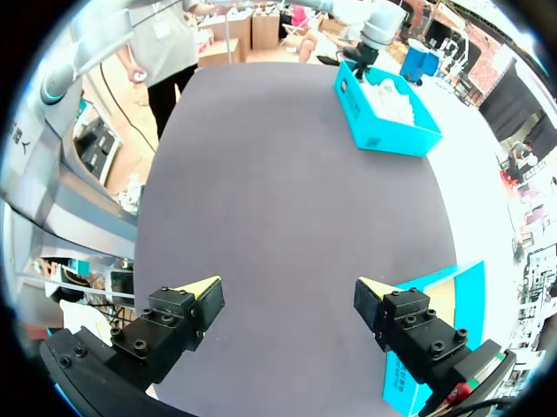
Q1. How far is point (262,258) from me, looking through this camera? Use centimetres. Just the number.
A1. 39.8

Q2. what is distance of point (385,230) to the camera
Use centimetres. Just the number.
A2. 42.6

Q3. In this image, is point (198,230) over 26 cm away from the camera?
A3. yes

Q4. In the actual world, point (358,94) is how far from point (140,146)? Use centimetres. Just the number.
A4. 200.2

